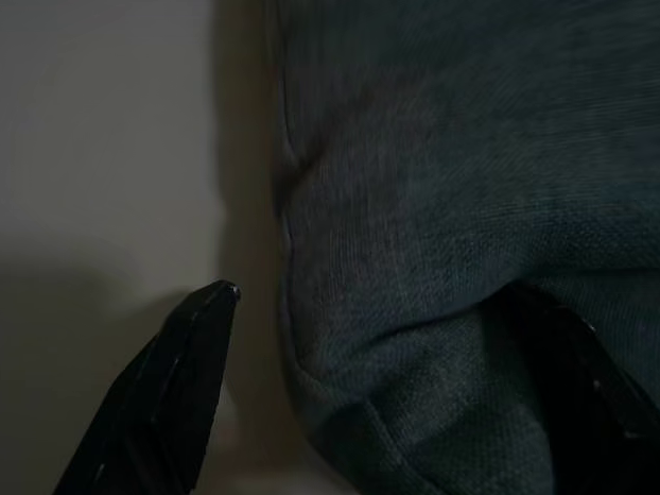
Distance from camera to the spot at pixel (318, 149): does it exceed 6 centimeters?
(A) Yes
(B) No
A

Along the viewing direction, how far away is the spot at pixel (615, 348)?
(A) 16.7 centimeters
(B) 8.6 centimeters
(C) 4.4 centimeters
B

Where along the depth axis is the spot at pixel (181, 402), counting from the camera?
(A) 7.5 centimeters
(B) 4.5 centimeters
A

